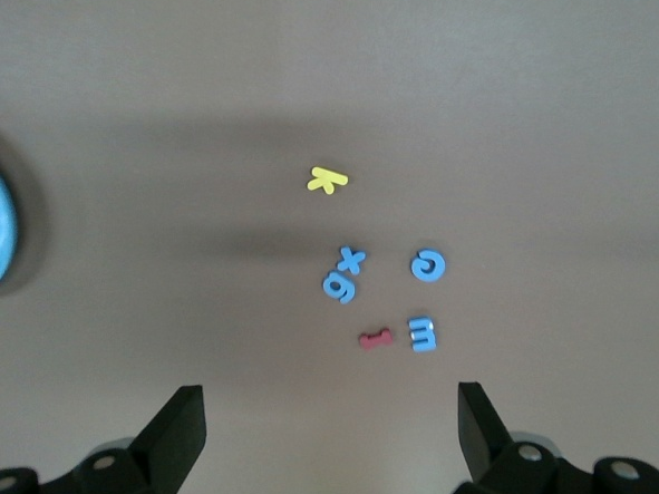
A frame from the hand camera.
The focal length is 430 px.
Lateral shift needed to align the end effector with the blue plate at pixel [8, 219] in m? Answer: left: 0.314
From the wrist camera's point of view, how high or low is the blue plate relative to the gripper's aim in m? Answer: up: 0.047
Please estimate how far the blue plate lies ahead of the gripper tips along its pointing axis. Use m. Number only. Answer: 0.244
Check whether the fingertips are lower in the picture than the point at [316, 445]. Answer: no
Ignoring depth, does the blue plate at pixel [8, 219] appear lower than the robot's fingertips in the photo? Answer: no
